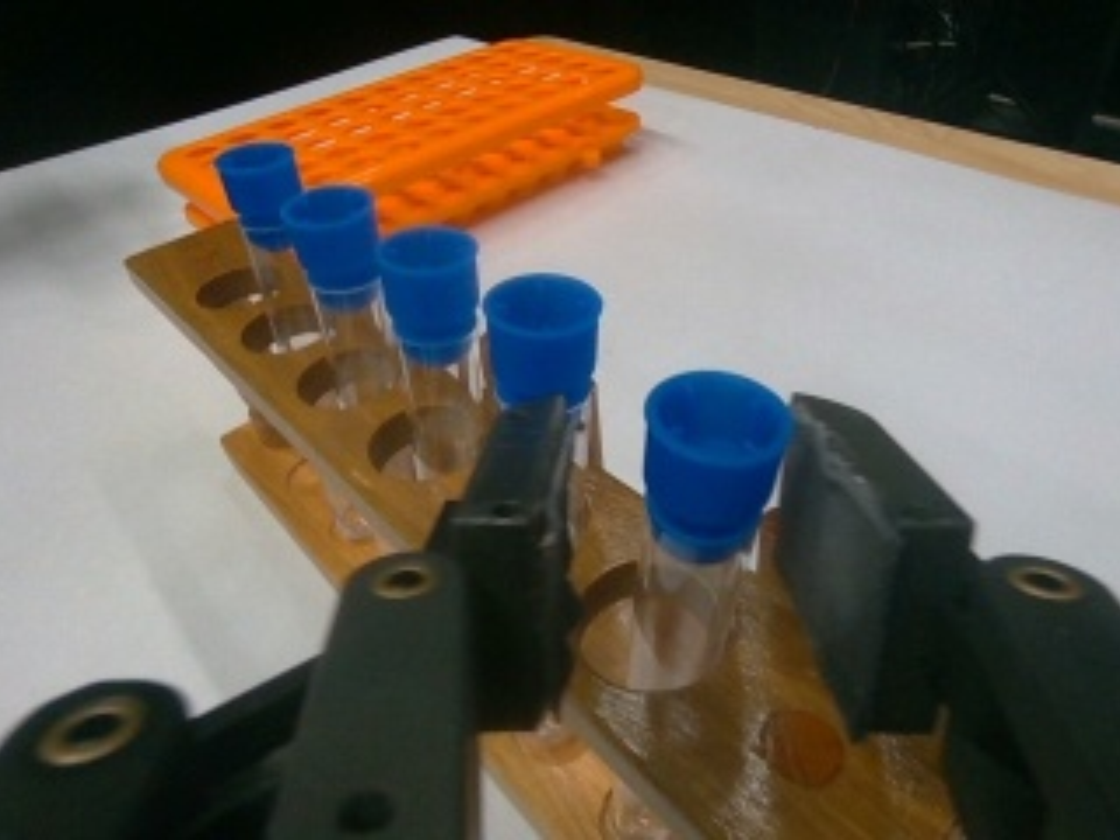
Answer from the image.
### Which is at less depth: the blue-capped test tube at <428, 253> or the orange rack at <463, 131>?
the blue-capped test tube

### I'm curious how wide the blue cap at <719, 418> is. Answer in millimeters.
13 millimeters

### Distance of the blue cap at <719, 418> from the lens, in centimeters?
8.1 centimeters

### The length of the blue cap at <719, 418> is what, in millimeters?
19 millimeters

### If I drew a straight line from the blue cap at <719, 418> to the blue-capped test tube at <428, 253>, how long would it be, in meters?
0.069 meters

